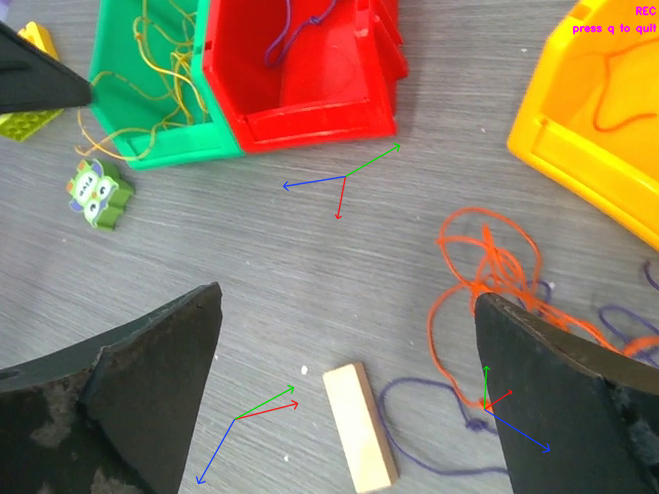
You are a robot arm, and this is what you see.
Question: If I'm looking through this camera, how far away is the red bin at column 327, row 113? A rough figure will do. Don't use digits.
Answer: Twenty-nine centimetres

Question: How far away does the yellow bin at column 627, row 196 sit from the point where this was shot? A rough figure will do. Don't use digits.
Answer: Twenty-one centimetres

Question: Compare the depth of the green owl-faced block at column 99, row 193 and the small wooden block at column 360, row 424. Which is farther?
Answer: The green owl-faced block

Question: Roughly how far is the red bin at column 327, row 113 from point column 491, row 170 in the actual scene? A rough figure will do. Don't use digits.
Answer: Eleven centimetres

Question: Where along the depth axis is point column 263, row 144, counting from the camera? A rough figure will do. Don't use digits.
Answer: Thirty-three centimetres

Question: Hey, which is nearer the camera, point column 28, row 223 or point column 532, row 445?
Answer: Point column 532, row 445

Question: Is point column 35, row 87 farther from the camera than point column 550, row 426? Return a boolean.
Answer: True

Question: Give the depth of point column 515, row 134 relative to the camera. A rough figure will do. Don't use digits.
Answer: Twenty-four centimetres

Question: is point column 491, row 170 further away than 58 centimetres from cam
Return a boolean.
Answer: False

